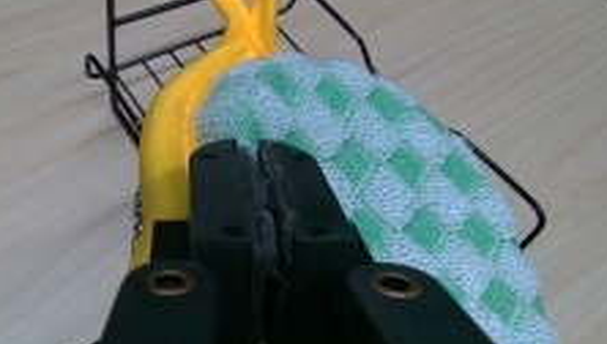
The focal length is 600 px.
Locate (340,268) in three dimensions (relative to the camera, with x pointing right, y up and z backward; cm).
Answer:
(0.5, -1.3, -8.3)

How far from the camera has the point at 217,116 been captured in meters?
0.134

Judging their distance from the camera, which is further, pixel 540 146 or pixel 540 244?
pixel 540 146

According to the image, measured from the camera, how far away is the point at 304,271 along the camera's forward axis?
0.269ft

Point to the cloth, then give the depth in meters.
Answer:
[384, 173], 0.140 meters

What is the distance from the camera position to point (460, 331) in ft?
0.226

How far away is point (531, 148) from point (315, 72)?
11.11 inches

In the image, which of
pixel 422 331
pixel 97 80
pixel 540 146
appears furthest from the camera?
pixel 540 146

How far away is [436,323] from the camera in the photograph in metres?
0.070

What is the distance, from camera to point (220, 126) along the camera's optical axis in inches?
5.21

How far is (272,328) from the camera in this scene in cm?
8.6

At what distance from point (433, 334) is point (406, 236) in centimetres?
6.3

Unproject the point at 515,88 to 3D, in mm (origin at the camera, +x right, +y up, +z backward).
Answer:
(140, 57, -430)

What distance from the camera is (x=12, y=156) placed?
30.6 centimetres

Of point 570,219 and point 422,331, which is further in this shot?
point 570,219

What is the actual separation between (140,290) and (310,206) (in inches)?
1.22

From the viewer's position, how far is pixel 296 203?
0.090 meters

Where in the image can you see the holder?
[113, 15]
